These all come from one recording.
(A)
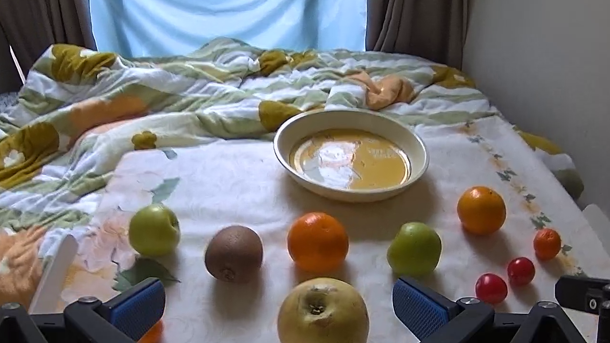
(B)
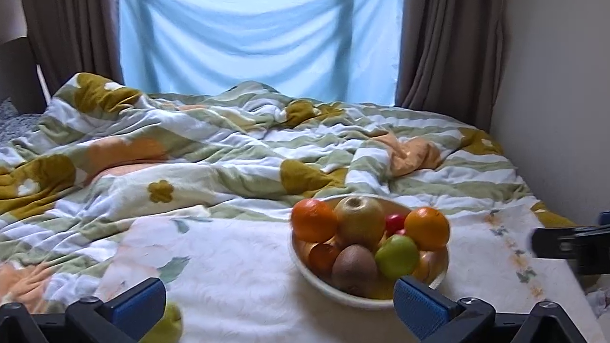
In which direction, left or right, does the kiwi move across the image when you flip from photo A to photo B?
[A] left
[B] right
[B]
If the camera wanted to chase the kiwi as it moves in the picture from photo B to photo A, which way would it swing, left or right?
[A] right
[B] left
[B]
